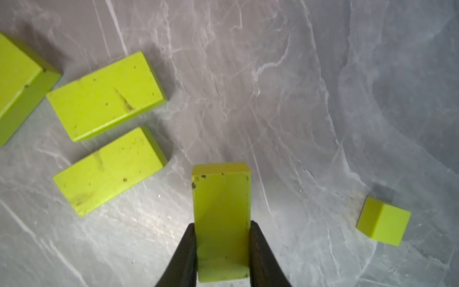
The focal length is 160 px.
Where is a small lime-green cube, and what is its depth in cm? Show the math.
Position in the image: (383, 220)
Endpoints: (375, 240), (389, 204)
Size in pixels = √((389 - 375)² + (240 - 204)²) = 39 px
True size ≈ 3.1 cm
Distance from the camera = focal length × true size / size in pixels = 160 × 3.1 / 39 = 12.7 cm
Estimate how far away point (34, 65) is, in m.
0.093
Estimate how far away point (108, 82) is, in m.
0.100
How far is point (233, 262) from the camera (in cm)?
8.9
